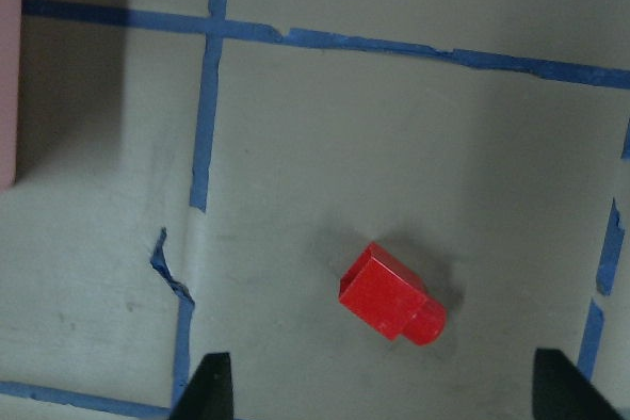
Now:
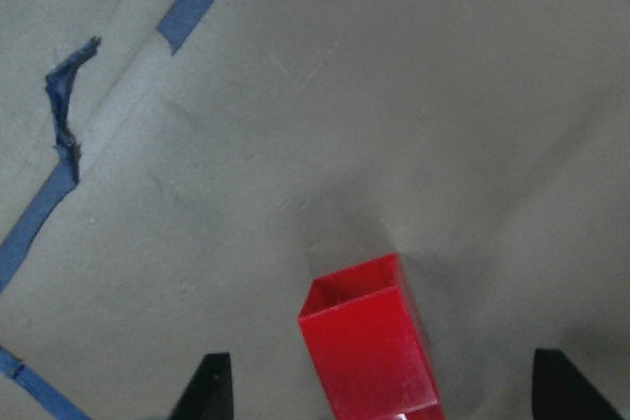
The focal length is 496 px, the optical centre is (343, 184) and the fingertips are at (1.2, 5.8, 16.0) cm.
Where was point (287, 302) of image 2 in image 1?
[333, 298]
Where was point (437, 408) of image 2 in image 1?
[433, 302]
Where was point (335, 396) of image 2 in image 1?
[377, 326]
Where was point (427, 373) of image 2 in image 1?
[413, 288]
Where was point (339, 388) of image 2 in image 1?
[377, 321]
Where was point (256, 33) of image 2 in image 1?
[238, 178]
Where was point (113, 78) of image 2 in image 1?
[182, 241]
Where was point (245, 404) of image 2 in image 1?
[348, 365]
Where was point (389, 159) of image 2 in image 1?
[339, 198]
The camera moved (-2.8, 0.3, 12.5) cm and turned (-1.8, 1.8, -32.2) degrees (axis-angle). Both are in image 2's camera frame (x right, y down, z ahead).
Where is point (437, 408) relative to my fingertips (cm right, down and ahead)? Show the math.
Match in image 1: (433, 302)
Lens distortion: small
With the camera's turn undone = (433, 302) rotated by (1.8, -1.8, 32.2) degrees = (346, 311)
Disparity in y = 311 - 408 = -97 px
Pixels from centre = 311 - 184 = 127 px
Depth = (focal length * move down - pixels from centre * move ahead) / disparity = (496 * 0.3 - 127 * 12.5) / (-97) = (148.8 - 1587.5) / (-97) = -1438.7 / (-97) = 14.8 cm
Right of the camera = (x - centre x) * depth / focal length = (437 - 343) * 14.8 / 496 = 2.8 cm
Down from the camera = (y - centre y) * depth / focal length = (408 - 184) * 14.8 / 496 = 6.7 cm
Offset = (right, down, depth) - fingertips = (2.8, 6.7, 14.8) - (1.2, 5.8, 16.0) = (1.6, 0.9, -1.2) cm
Would the fingertips close on that exact spot? yes
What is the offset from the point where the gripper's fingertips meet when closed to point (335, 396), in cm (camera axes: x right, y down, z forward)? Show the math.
Match in image 1: (377, 326)
Lens distortion: small
With the camera's turn undone = (377, 326) rotated by (1.8, -1.8, 32.2) degrees = (286, 302)
Disparity in y = 302 - 396 = -94 px
Pixels from centre = 302 - 184 = 118 px
Depth = (focal length * move down - pixels from centre * move ahead) / disparity = (496 * 0.3 - 118 * 12.5) / (-94) = (148.8 - 1475) / (-94) = -1326.2 / (-94) = 14.1 cm
Right of the camera = (x - centre x) * depth / focal length = (335 - 343) * 14.1 / 496 = -0.2 cm
Down from the camera = (y - centre y) * depth / focal length = (396 - 184) * 14.1 / 496 = 6.0 cm
Offset = (right, down, depth) - fingertips = (-0.2, 6.0, 14.1) - (1.2, 5.8, 16.0) = (-1.4, 0.2, -1.9) cm
Would the fingertips close on that exact spot? yes
